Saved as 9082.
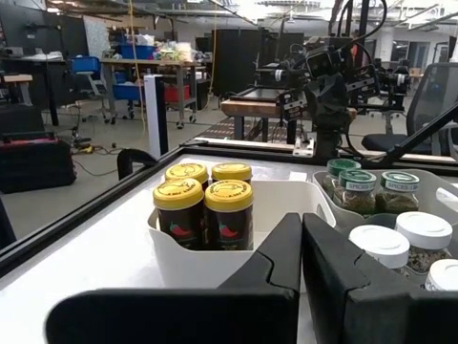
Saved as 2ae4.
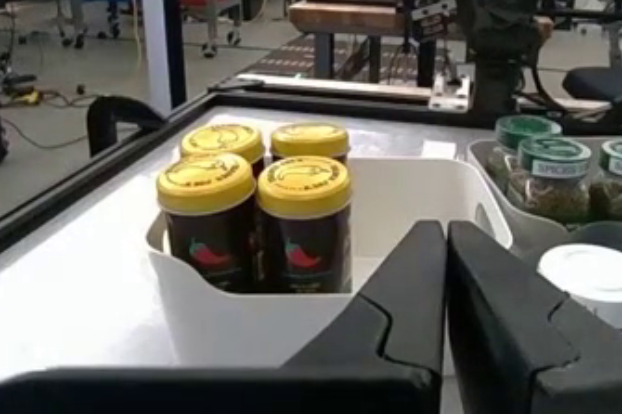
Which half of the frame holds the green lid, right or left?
Right.
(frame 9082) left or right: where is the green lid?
Right.
